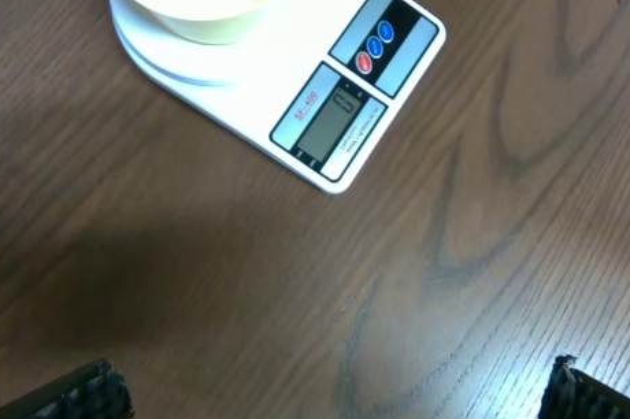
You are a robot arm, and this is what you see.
depth to the red button near column 363, row 58 = 12.1 inches
depth to the blue button near column 384, row 29 = 12.3 inches
depth to the pale yellow bowl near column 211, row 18 = 9.4 inches
depth to the display = 11.9 inches
depth to the scale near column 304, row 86 = 11.8 inches
the blue button near column 384, row 29 offset from gripper (L/R) = 1.3 inches right
horizontal and vertical end effector correction for the scale = 0.9 inches left; 1.2 inches up
